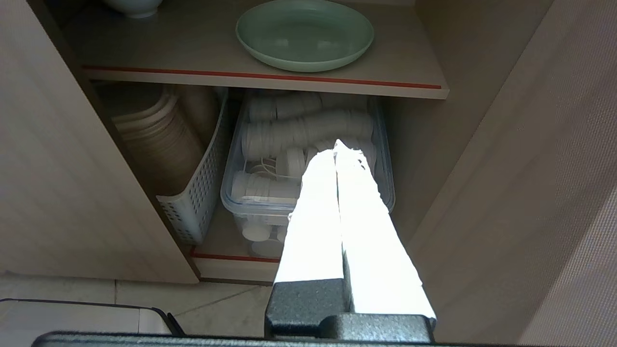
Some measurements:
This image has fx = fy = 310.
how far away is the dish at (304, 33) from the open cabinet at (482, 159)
Approx. 32 cm.
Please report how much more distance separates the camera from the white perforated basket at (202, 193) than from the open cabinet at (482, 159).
Approx. 34 cm.
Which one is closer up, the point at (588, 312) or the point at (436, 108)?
The point at (588, 312).
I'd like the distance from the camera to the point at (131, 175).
Approx. 39 cm.
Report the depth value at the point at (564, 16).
Approx. 21 cm.
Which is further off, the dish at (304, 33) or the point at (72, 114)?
The dish at (304, 33).
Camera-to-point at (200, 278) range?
Approx. 72 cm.
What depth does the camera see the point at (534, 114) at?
Approx. 24 cm.
